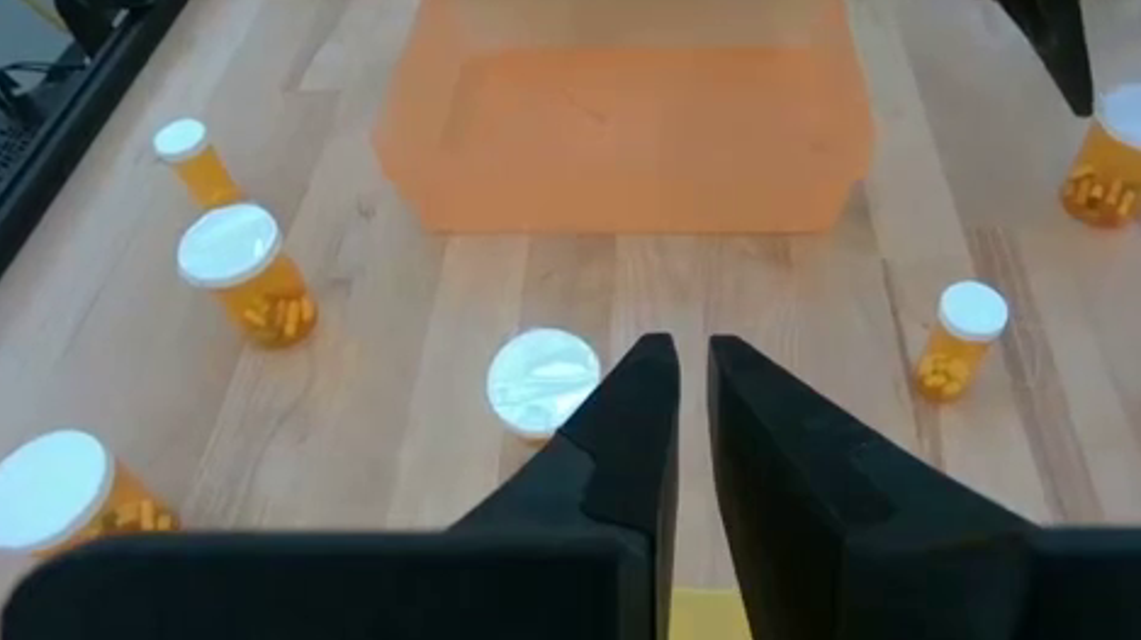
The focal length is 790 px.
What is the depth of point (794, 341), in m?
0.38
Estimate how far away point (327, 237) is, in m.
0.44
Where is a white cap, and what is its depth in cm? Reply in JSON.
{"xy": [45, 487], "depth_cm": 28.6}
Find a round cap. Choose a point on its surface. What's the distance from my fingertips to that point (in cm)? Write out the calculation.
Where the fingertips would meet: at (695, 374), depth ~ 11.0 cm
Round cap: at (543, 378), depth ~ 30.4 cm
Ahead = object depth - fingertip depth = 30.4 - 11.0 = 19.4 cm
Right of the fingertips ~ -4.0 cm
Down from the fingertips ~ 3.5 cm
Total distance = sqrt(ahead**2 + right**2 + down**2) = sqrt(19.4**2 + (-4.0)**2 + 3.5**2) = 20.1 cm
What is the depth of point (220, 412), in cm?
37.6
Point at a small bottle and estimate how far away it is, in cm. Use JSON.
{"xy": [974, 310], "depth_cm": 31.8}
